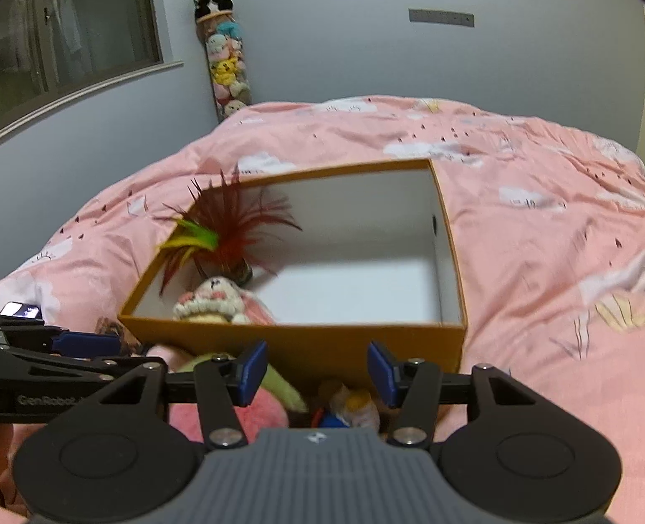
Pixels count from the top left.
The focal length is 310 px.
Input: How far into the scene is the grey wall plate located at (441, 15), counting from the camera?
Options: 4.90 meters | 1.45 meters | 2.66 meters
Output: 1.45 meters
Input: How far into the scene is the box located at (324, 337), counting from the camera?
Options: 0.20 meters | 0.11 meters
Output: 0.20 meters
Input: How far into the scene is the point at (451, 385), counting from the camera?
Options: 0.08 meters | 0.37 meters | 0.18 meters | 0.78 meters
Output: 0.08 meters
Input: How far into the scene is the point at (394, 332), counting from the camera?
Options: 0.40 meters | 0.09 meters | 0.87 meters | 0.19 meters
Output: 0.19 meters
Input: How far into the scene is the point at (498, 441), counting from the camera?
Options: 0.05 meters | 0.09 meters | 0.18 meters
Output: 0.05 meters
